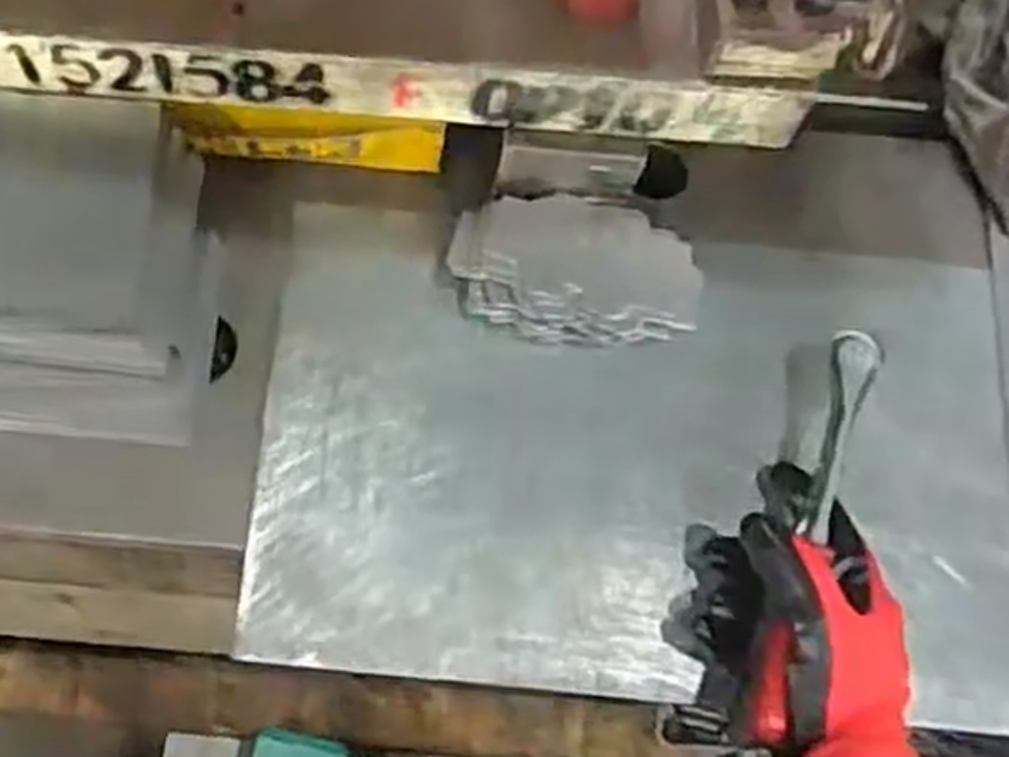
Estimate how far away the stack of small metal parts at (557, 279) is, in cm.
64.7
